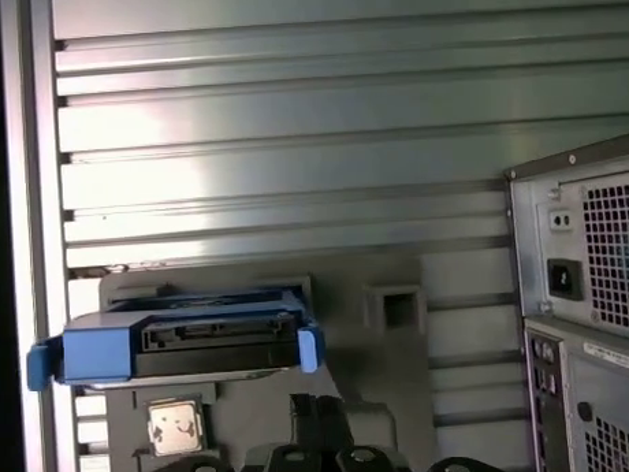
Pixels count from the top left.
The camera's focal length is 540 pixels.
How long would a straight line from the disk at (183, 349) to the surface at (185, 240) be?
The distance separating the disk at (183, 349) and the surface at (185, 240) is roughly 16.2 centimeters.
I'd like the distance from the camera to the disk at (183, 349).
Looking through the camera, the disk at (183, 349) is about 21.5 centimeters away.
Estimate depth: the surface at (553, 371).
In camera coordinates, the surface at (553, 371) has a depth of 34.2 centimeters.
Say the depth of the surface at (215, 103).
The camera's distance to the surface at (215, 103) comes out to 36.9 centimeters.
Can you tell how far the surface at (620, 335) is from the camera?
The camera sees the surface at (620, 335) at a depth of 29.8 centimeters.
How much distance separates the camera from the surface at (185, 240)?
In this image, the depth of the surface at (185, 240) is roughly 36.8 centimeters.
